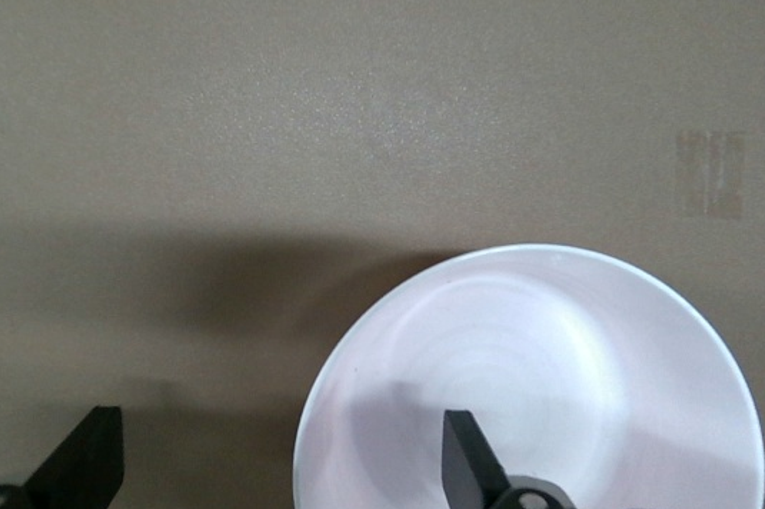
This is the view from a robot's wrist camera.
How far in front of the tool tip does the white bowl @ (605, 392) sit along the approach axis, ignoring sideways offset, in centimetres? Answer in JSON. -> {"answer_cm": 1.0}
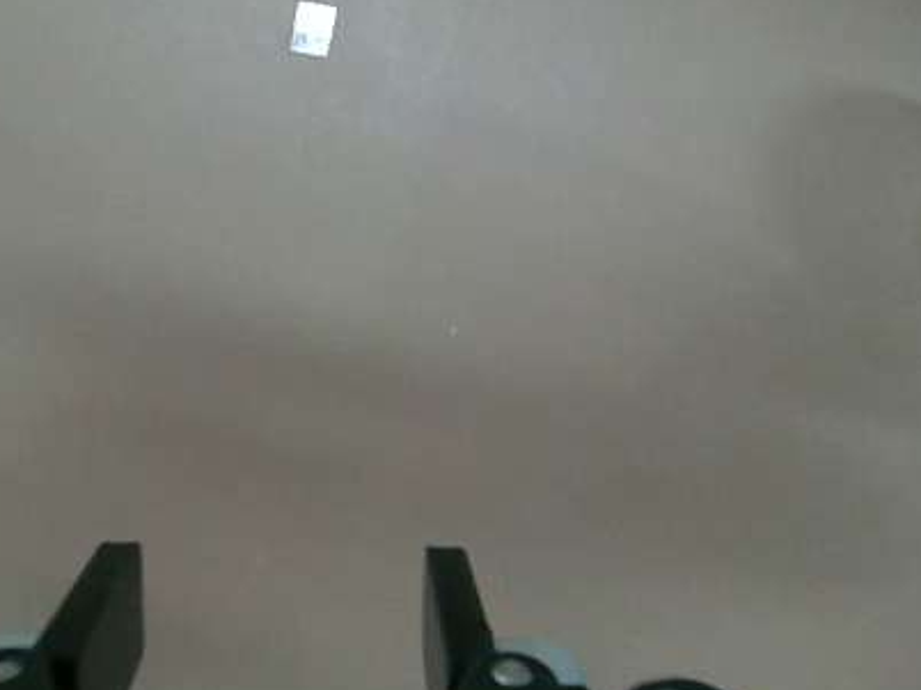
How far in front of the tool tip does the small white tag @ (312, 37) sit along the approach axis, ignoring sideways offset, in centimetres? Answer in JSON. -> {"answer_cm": 40.1}
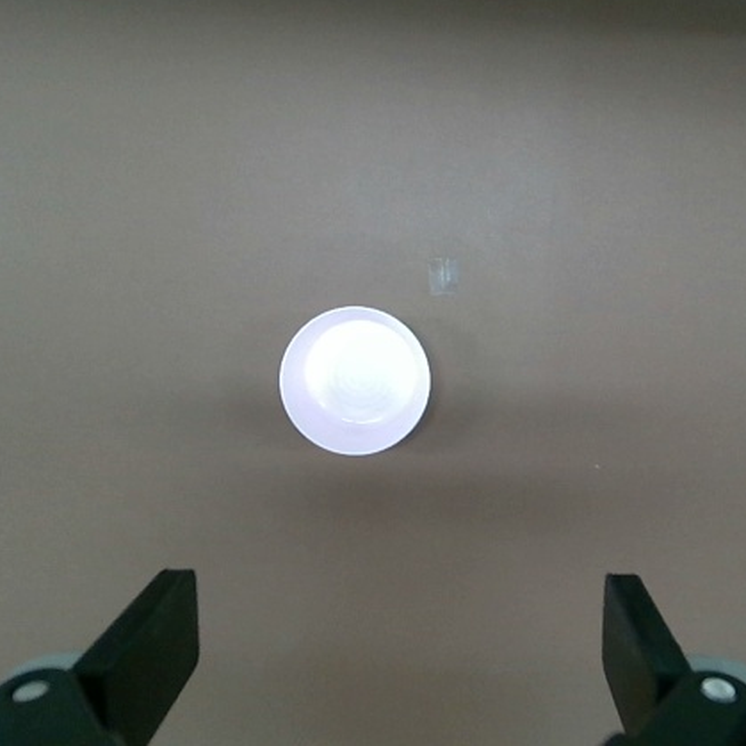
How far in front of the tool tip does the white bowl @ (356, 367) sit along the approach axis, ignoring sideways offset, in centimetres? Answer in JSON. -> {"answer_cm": 42.1}
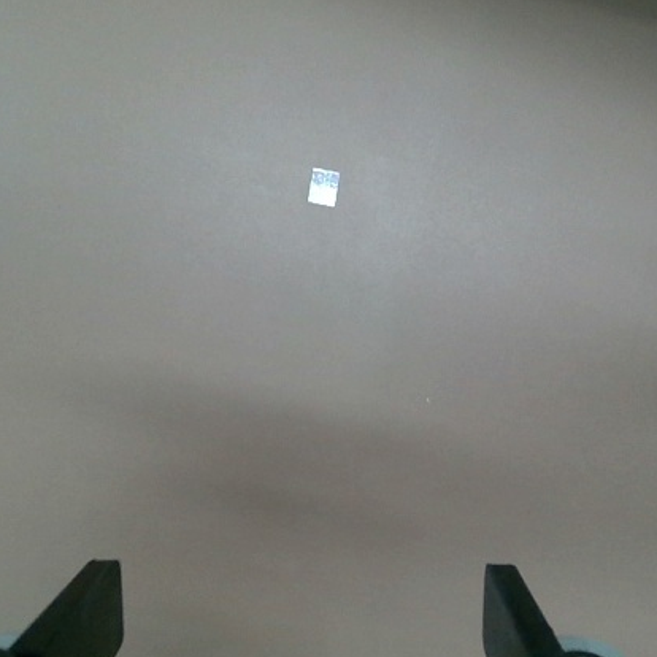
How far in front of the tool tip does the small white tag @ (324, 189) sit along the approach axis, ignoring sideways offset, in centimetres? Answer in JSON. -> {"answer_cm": 39.0}
